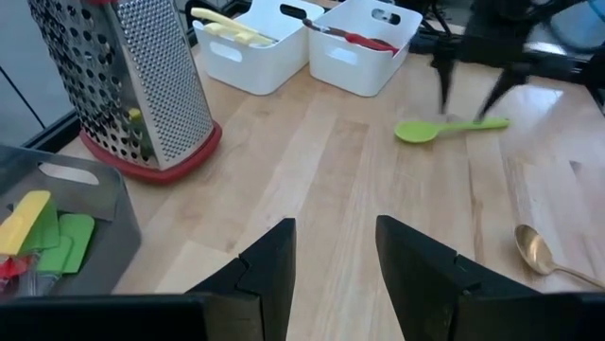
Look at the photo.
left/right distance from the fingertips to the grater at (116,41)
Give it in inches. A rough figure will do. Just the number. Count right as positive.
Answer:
-6
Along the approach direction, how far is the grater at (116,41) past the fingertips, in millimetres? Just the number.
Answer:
158
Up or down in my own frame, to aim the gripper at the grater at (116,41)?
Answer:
up
